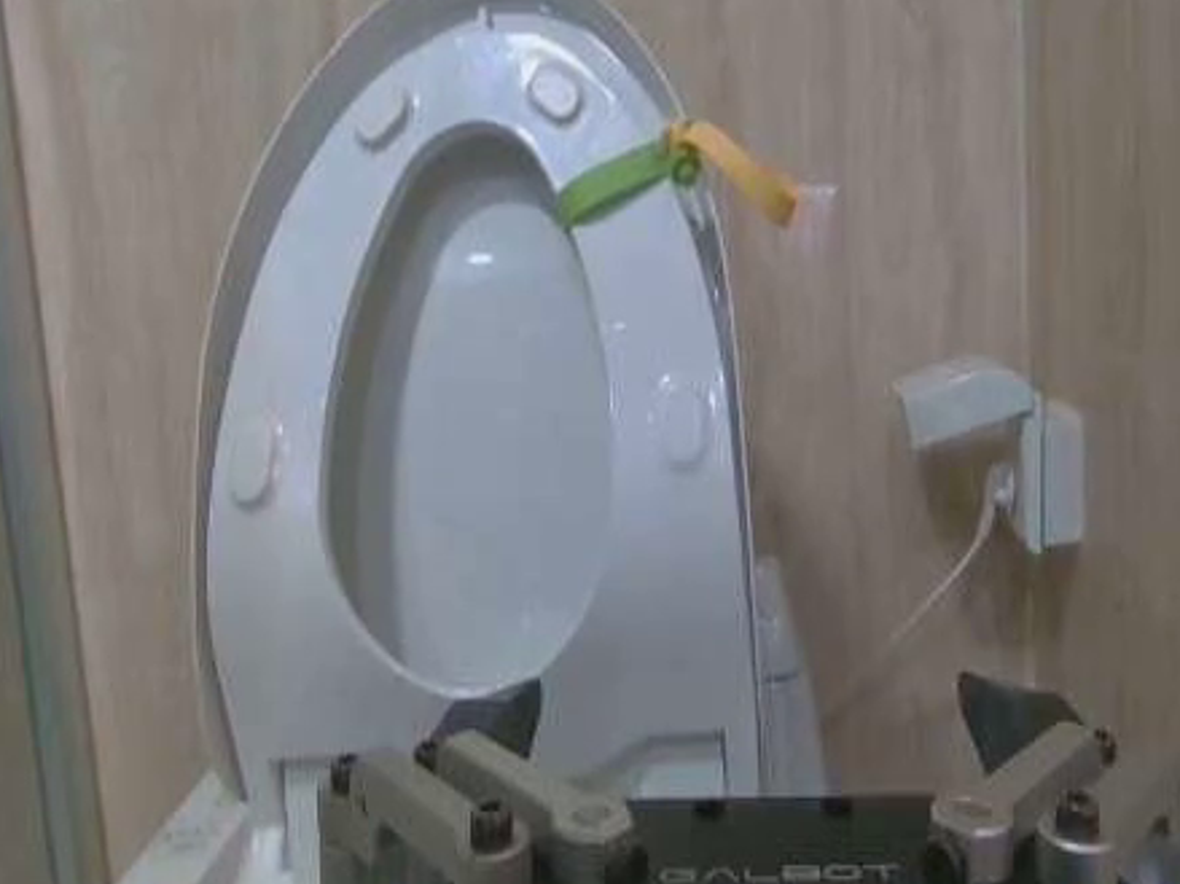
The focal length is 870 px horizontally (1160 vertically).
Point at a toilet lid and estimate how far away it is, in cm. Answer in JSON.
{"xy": [463, 399], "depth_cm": 65.0}
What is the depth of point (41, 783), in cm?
95.4
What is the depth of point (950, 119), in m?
0.89
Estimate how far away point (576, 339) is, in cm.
64.3
